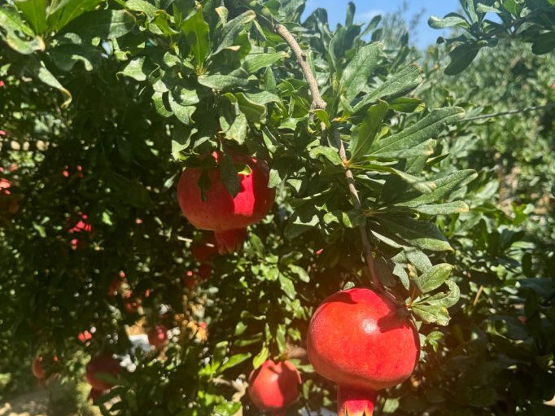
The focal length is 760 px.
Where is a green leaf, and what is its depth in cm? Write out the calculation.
Position in the image: (416, 133)
Edge pixels: (373, 155), (462, 109)
Span in the image = sqrt((462 - 373)^2 + (155 - 109)^2) = 100 px
True span: about 7.9 cm
Distance = focal length * true span / span in the image = 760 * 7.9 / 100 = 60.0 cm
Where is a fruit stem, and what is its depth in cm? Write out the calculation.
Position in the image: (337, 142)
Edge pixels: (283, 24), (393, 298)
Span in the image = sqrt((393 - 283)^2 + (298 - 24)^2) = 295 px
True span: about 24.5 cm
Distance = focal length * true span / span in the image = 760 * 24.5 / 295 = 63.1 cm
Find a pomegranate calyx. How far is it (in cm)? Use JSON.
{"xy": [356, 407], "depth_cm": 60.6}
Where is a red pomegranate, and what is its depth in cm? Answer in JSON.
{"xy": [360, 348], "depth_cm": 57.9}
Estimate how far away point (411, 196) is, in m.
0.607
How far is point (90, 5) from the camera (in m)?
0.528
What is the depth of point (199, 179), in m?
0.652
